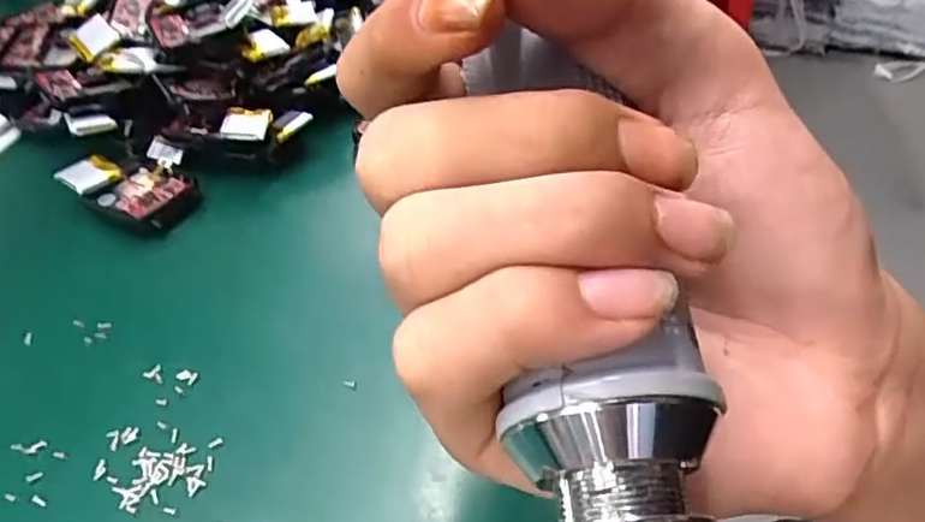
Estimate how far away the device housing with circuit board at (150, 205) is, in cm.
31.6
